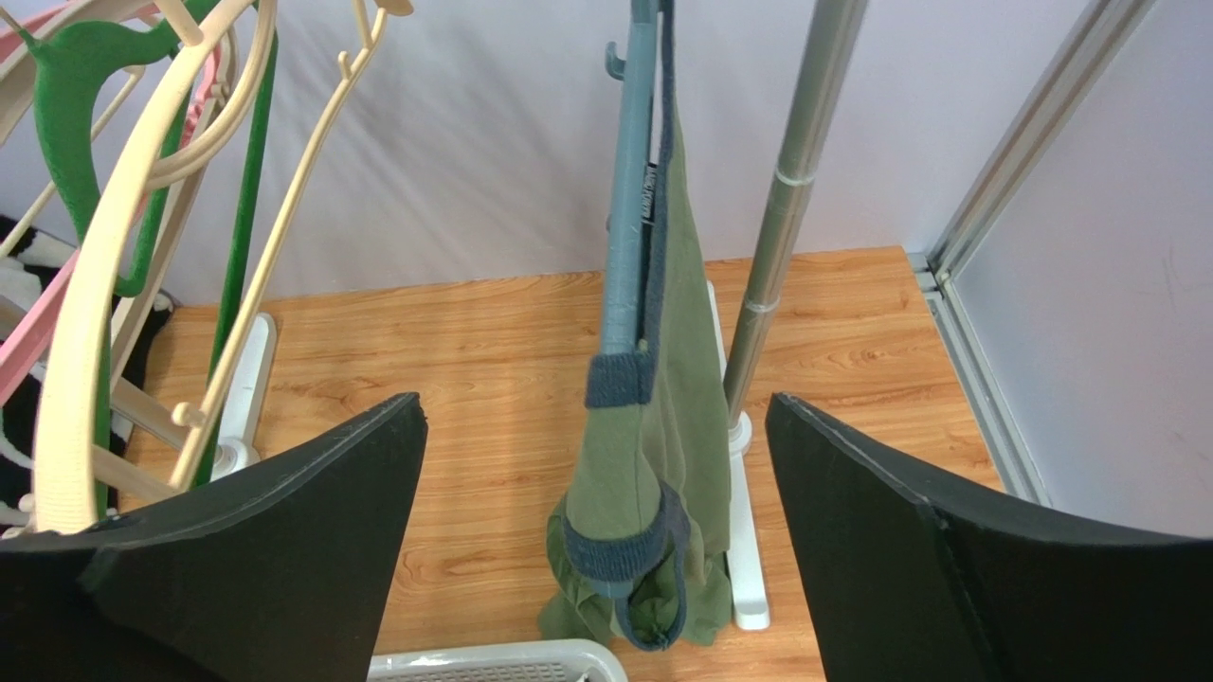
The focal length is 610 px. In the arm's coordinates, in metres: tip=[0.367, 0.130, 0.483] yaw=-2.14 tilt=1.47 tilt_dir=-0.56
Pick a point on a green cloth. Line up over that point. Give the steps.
Green cloth: pixel (646, 434)
Going straight down, the gripper lands at: (606, 482)
Offset right in the picture ≈ 0.014 m
Offset up in the picture ≈ 0.016 m
Picture right, in the arm's axes = (cos(yaw), sin(yaw)) = (cos(-2.14), sin(-2.14)) = (-0.539, -0.842)
Picture up, in the arm's axes = (-sin(yaw), cos(yaw)) = (0.842, -0.539)
Move = offset right × picture right + offset up × picture up = 0.014 × (-0.539, -0.842) + 0.016 × (0.842, -0.539) = (0.006, -0.020) m
Goal = tip + move = (0.367, 0.130) + (0.006, -0.020) = (0.373, 0.110) m
Length of the move = √(0.006² + (-0.020)²) = 0.021 m
Lined up before the move (within 0.02 m)? 0.021 ≥ 0.02, so no
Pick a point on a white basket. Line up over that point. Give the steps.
White basket: pixel (533, 655)
Going straight down, the gripper lands at: (606, 482)
Offset right in the picture ≈ -0.070 m
Offset up in the picture ≈ -0.014 m
Picture right, in the arm's axes = (cos(yaw), sin(yaw)) = (cos(-2.14), sin(-2.14)) = (-0.539, -0.842)
Picture up, in the arm's axes = (-sin(yaw), cos(yaw)) = (0.842, -0.539)
Move = offset right × picture right + offset up × picture up = -0.070 × (-0.539, -0.842) + (-0.014) × (0.842, -0.539) = (0.026, 0.066) m
Goal = tip + move = (0.367, 0.130) + (0.026, 0.066) = (0.393, 0.196) m
Length of the move = √(0.026² + 0.066²) = 0.071 m
Lined up before the move (within 0.02 m)? 0.071 ≥ 0.02, so no
